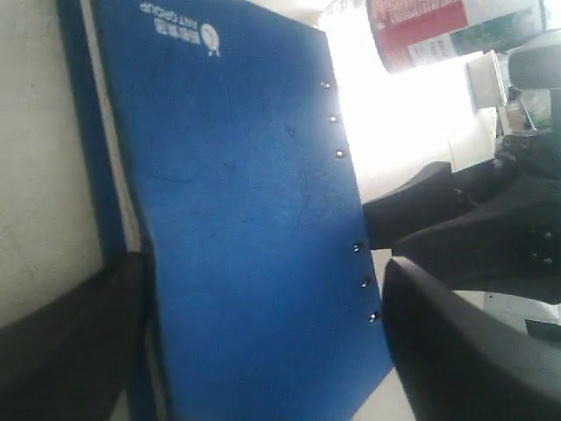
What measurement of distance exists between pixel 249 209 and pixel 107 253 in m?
0.04

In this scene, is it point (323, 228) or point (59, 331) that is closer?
point (59, 331)

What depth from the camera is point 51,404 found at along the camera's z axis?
65 mm

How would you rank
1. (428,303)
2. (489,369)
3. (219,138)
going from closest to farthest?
(489,369) < (428,303) < (219,138)

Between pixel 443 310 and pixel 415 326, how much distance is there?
0.045 feet

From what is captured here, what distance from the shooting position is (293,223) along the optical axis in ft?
0.49

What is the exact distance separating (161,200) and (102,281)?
26 mm

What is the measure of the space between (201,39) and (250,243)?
6.4cm

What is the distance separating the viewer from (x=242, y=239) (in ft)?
0.43

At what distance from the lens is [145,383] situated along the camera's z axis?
0.358ft

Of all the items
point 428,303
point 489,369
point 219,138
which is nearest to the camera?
point 489,369

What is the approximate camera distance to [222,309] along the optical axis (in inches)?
4.74

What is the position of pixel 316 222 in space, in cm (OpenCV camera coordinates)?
(1.4, 1.2, 16.2)

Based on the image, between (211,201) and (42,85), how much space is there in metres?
0.06

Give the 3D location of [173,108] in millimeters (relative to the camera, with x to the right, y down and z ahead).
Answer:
(-29, -23, 120)

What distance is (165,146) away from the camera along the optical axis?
0.12m

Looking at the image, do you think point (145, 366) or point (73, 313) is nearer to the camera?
point (73, 313)

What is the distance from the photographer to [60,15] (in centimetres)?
12.6

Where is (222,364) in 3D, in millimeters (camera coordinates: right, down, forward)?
(-15, 47, 117)

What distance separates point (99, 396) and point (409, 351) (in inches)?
2.76

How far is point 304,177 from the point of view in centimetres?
16.1

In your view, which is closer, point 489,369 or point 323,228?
point 489,369

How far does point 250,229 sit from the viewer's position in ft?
0.44
